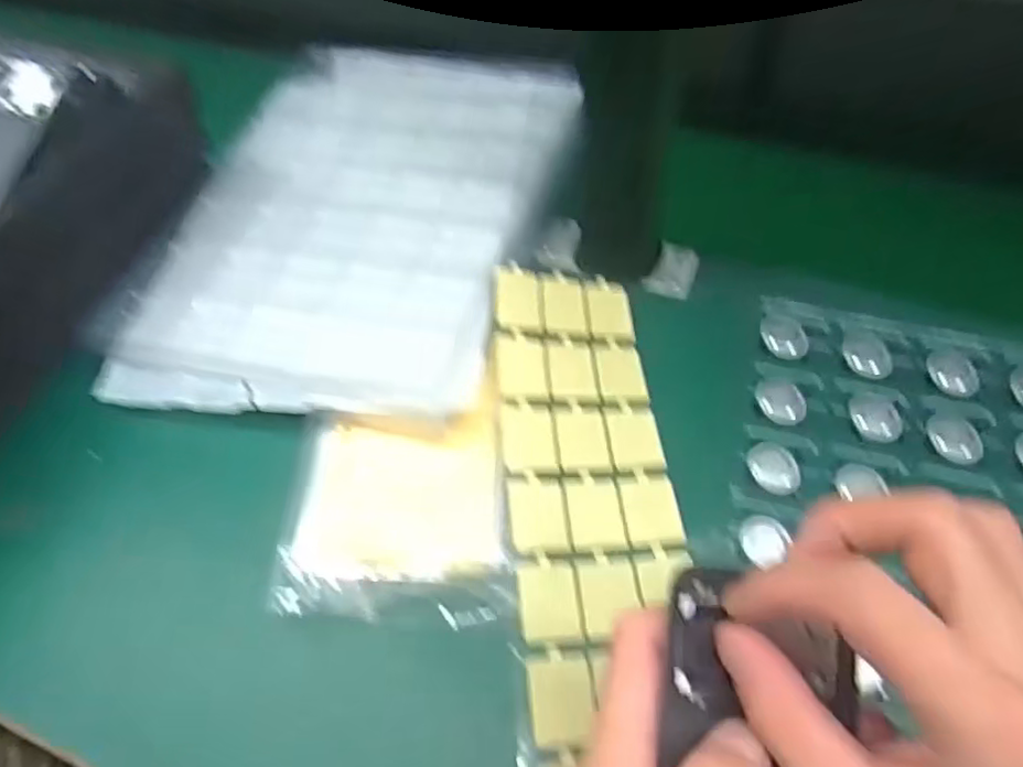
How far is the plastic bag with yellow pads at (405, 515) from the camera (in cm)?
35.1
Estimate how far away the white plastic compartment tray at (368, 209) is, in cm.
46.2
